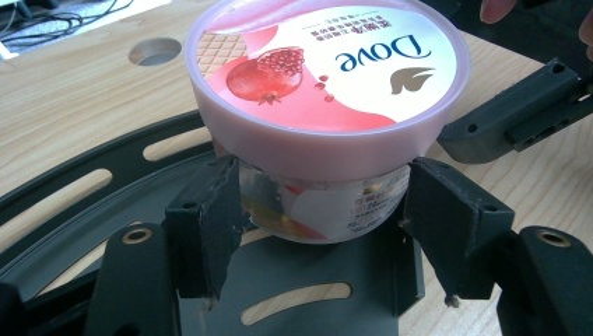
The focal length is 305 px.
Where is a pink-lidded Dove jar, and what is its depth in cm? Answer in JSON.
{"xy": [329, 105], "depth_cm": 7.5}
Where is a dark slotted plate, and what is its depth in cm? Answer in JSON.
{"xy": [294, 295], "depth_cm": 15.4}
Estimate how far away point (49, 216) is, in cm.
16.9
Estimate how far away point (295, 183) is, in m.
0.085
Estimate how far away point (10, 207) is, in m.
0.146
